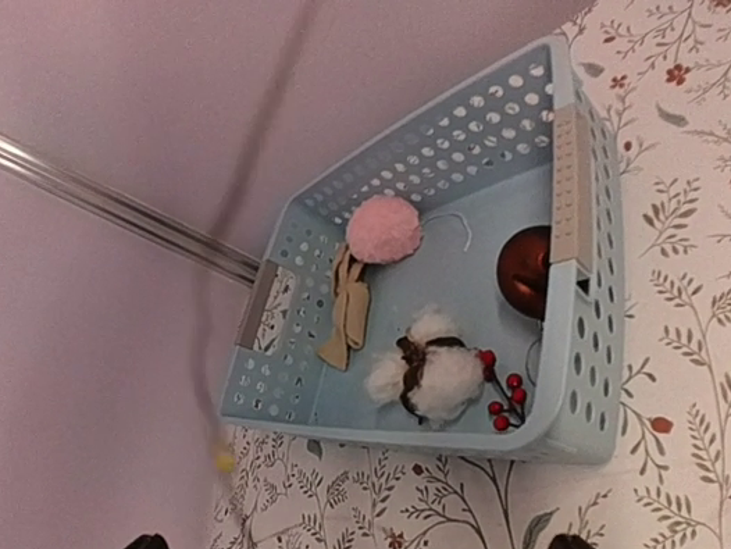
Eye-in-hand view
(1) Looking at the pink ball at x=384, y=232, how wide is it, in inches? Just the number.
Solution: 2.2
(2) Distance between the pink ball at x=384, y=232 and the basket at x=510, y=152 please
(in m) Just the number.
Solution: 0.114
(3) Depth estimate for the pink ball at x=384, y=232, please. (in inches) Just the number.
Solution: 14.0
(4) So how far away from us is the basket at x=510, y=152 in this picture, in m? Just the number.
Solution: 0.290
